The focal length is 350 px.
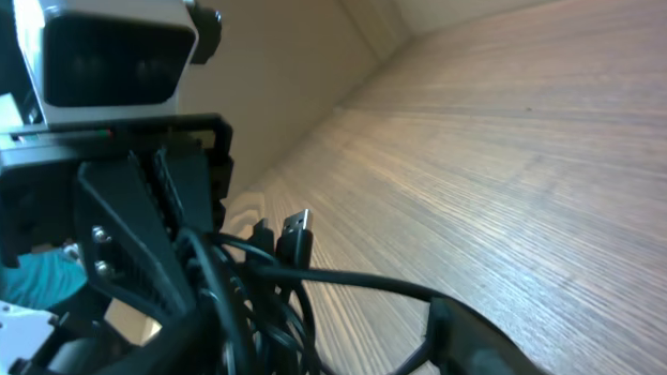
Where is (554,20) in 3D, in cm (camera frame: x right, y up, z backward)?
(30.6, 23.1, -47.9)

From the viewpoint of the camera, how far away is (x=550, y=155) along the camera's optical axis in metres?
0.31

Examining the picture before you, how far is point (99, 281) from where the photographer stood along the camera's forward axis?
0.464 feet

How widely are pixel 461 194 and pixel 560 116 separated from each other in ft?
0.40

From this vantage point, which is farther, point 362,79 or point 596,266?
point 362,79

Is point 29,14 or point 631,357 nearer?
point 29,14

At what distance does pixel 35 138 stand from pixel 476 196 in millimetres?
328

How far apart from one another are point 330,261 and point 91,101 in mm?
332

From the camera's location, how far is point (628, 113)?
291 millimetres

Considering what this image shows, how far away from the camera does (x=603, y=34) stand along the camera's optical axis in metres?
0.39

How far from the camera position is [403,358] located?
0.27 metres

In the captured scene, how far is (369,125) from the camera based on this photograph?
0.64 meters

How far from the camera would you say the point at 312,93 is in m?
0.86

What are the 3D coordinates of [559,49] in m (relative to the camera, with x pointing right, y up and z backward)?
(0.277, 0.169, -0.424)

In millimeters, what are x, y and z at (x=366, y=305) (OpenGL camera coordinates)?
(31, -112, -329)

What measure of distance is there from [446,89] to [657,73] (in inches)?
10.64

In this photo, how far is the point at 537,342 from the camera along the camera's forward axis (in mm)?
215

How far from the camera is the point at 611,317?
0.20 meters

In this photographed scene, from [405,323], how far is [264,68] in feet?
2.29

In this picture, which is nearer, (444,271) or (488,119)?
(444,271)

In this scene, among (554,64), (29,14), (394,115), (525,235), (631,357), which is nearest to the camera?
(29,14)

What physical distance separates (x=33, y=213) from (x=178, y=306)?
0.07m

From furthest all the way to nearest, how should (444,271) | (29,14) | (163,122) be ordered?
(444,271)
(163,122)
(29,14)
